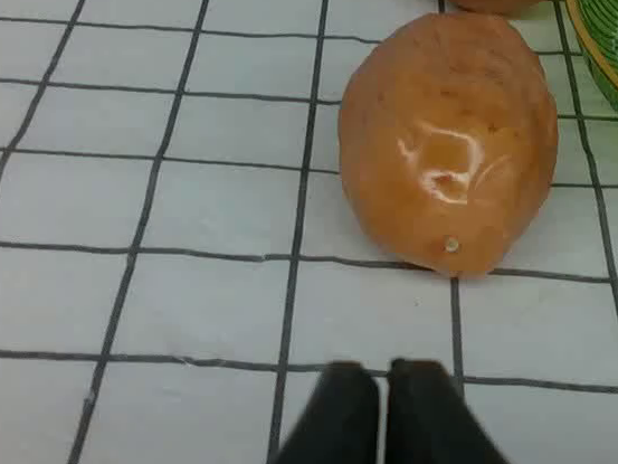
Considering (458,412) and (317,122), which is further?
(317,122)

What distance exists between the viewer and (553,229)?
1.036 ft

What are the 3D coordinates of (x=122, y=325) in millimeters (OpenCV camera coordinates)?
(-51, 26, 284)

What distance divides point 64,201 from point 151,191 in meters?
0.027

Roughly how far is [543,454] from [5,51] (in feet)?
0.779

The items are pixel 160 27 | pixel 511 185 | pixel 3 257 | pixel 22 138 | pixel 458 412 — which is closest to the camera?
pixel 458 412

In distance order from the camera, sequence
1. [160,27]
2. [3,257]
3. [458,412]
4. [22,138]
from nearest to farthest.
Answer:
[458,412] → [3,257] → [22,138] → [160,27]

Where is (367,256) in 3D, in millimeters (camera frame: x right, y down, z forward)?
(18, 7, 305)

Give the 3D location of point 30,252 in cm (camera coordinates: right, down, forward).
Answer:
(-8.1, 0.6, 30.2)

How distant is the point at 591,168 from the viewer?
0.337 metres

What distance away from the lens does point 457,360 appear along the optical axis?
279 mm

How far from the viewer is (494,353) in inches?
11.07

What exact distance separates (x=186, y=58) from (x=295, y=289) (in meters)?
0.119

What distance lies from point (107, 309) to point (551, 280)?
0.427 feet

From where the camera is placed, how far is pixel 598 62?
1.023ft

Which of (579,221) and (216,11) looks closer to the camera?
(579,221)

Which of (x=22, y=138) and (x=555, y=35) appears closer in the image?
(x=22, y=138)

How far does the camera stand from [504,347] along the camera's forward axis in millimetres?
283

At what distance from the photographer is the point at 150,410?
0.265m

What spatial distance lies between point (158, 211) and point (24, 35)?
11.0cm

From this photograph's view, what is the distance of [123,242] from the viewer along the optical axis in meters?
0.306

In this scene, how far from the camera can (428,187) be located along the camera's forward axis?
0.267 m
